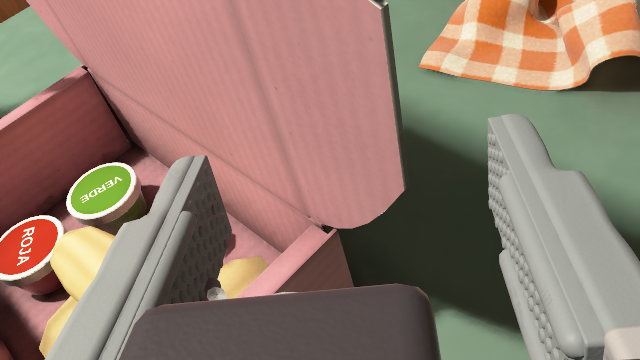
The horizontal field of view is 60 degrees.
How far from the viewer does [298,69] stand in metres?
0.173

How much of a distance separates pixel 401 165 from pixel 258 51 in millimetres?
62

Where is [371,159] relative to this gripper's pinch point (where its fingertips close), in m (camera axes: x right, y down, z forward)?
(0.008, -0.006, 0.020)

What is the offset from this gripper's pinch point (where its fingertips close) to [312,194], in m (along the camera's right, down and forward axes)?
(-0.012, 0.007, 0.078)

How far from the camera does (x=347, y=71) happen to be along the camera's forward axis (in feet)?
0.506

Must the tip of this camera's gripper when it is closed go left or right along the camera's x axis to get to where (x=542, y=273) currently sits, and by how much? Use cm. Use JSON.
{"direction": "right", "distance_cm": 3.0}

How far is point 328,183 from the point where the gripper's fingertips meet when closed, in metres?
0.058

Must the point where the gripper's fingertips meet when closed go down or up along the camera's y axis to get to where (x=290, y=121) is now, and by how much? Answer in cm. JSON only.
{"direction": "up", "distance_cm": 2.1}

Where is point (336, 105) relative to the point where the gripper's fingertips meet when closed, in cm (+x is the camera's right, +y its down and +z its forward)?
(-0.3, -2.2, 1.3)

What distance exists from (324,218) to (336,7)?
0.122 metres

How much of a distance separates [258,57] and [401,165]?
0.203 feet

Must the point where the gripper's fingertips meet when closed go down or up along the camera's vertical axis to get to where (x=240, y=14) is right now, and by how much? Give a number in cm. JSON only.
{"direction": "up", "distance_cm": 5.2}

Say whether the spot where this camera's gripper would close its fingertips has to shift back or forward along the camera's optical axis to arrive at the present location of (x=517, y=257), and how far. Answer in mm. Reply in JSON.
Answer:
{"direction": "back", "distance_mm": 33}

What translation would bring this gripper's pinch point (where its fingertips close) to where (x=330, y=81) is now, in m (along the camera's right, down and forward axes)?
(-0.005, -0.029, 0.006)

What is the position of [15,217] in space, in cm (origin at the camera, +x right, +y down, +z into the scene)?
(-21.5, 2.6, 39.0)

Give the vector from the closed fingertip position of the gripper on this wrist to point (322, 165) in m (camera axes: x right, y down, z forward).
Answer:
(-0.008, -0.005, 0.051)

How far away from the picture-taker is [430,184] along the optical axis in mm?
355

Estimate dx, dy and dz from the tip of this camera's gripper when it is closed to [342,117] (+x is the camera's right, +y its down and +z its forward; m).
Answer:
(-0.001, -0.019, 0.015)

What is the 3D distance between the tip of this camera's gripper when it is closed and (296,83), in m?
0.041

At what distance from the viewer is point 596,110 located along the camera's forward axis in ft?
1.209
